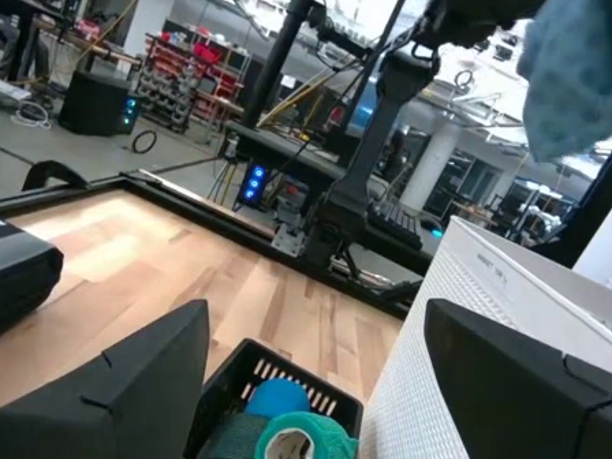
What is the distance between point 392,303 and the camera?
0.781 metres

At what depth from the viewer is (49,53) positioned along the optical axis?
4.631m

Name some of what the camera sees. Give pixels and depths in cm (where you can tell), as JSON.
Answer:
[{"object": "blue tub", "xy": [280, 396], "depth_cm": 33.1}, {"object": "black mesh tray", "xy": [249, 377]}, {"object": "green tub", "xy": [298, 446], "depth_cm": 26.5}]

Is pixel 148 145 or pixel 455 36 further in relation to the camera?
pixel 148 145

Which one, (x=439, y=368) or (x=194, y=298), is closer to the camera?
(x=439, y=368)

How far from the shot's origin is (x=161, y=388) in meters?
0.072

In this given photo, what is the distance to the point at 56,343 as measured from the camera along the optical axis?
1.127 feet

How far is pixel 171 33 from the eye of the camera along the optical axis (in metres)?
5.062

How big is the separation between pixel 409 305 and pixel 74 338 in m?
0.574

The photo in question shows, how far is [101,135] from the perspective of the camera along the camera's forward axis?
468.3 centimetres

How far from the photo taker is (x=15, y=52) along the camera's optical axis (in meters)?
4.067

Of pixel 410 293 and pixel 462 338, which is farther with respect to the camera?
pixel 410 293

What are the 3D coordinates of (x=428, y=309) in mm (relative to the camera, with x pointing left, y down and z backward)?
(-29, 19, -108)

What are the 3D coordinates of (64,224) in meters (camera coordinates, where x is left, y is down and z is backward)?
(0.304, -0.006, -0.539)

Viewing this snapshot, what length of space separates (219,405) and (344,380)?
21.0 centimetres

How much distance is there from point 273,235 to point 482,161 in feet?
14.396

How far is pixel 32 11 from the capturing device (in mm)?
3885

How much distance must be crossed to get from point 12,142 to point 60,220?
3495 mm
